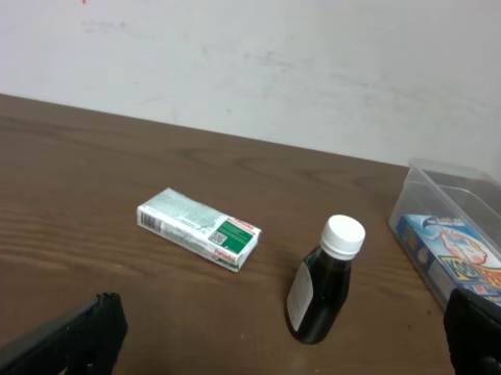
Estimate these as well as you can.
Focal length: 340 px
the on-screen vertical direction for getting the box near (x=208, y=232) to the bottle is down
In the frame, the box near (x=208, y=232) relative to the white cap near (x=342, y=235) is on the left.
Carrying the box near (x=208, y=232) to the bottle means a horizontal move to the right in the frame.
